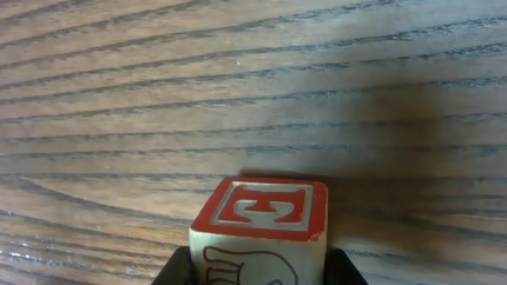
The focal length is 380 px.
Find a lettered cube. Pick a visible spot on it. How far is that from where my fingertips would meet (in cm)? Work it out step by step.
Where the fingertips would meet: at (272, 270), depth ≈ 9.5 cm
Lettered cube: at (259, 224), depth ≈ 8.5 cm
Ahead = object depth − fingertip depth = 8.5 − 9.5 = -1.0 cm
Right of the fingertips ≈ -0.3 cm
Down from the fingertips ≈ -1.4 cm
Total distance = √(ahead² + right² + down²) = √((-1.0)² + (-0.3)² + (-1.4)²) = 1.7 cm
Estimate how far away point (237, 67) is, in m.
0.12
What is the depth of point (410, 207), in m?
0.10
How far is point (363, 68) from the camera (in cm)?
10.5
